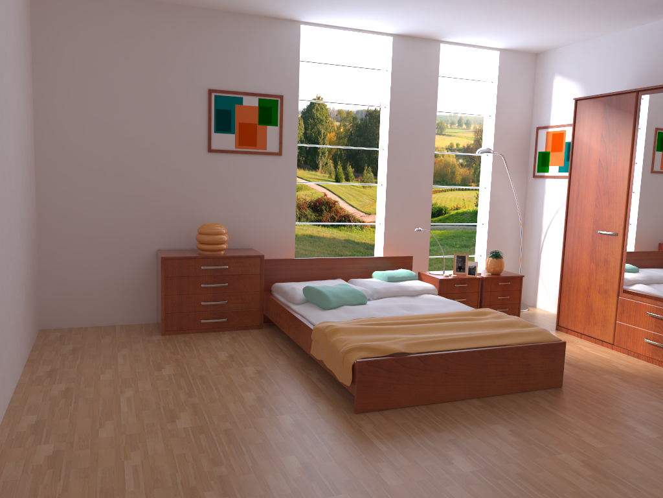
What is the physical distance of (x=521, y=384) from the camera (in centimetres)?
350

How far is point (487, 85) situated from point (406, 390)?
12.6ft

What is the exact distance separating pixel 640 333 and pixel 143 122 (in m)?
4.16

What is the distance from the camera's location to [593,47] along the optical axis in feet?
17.1

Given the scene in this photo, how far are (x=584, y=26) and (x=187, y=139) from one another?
3.47 metres

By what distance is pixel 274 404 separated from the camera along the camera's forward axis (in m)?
3.20

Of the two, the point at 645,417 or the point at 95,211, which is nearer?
the point at 645,417

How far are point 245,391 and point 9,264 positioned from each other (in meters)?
1.49

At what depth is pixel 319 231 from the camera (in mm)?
7503

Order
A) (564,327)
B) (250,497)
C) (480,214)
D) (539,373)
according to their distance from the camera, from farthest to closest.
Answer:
(480,214)
(564,327)
(539,373)
(250,497)

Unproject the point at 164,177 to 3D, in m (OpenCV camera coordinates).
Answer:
(-1.38, -0.58, 4.72)

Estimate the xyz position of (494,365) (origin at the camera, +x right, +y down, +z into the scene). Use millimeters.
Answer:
(970, 689, 3405)

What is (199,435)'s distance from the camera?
9.16ft

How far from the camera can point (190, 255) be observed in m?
4.53

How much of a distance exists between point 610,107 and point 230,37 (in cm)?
309

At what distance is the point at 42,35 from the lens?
428 cm

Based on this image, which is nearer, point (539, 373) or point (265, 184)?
point (539, 373)

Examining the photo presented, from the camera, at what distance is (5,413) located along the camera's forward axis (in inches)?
117

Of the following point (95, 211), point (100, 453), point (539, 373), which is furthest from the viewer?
point (95, 211)

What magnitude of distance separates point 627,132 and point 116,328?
4.26m

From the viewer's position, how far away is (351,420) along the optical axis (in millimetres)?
3021

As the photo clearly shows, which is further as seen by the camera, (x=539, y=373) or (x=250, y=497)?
(x=539, y=373)

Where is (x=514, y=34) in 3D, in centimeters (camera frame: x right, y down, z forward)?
(165, -193, 517)
